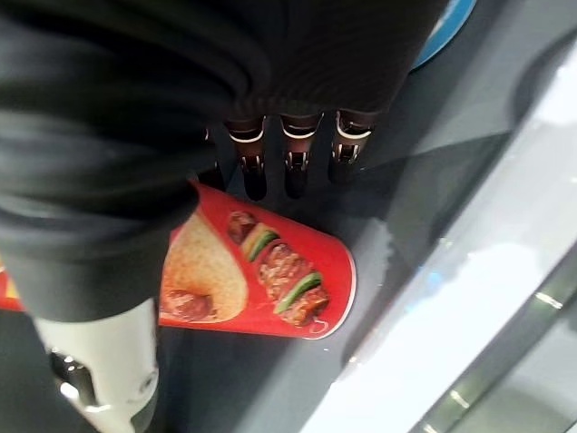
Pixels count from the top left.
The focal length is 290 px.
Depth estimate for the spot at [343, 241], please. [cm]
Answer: Close to 15.7 centimetres.
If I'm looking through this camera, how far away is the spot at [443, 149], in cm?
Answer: I'd say 12.8 centimetres.
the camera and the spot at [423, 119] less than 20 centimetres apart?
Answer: Yep
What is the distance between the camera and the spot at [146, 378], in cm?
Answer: 6.4 centimetres, roughly.
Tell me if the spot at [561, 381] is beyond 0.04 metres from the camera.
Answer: Yep
